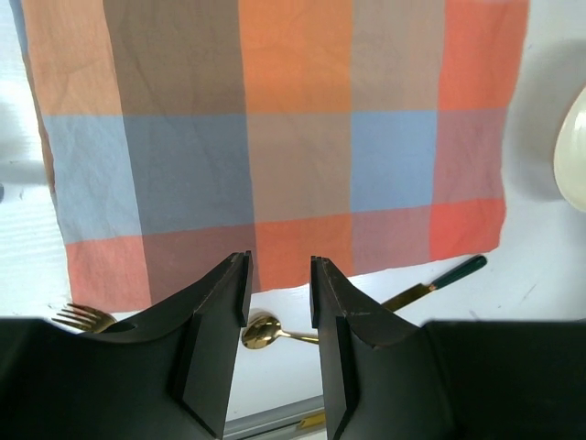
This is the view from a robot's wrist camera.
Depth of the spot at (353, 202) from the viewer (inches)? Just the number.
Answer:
14.8
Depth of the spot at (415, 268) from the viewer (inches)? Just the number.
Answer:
17.0
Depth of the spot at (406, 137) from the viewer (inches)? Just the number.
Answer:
14.7
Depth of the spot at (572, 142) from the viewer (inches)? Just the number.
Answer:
18.2
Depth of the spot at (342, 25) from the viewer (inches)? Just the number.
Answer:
12.7
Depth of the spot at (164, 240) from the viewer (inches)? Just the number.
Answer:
12.7
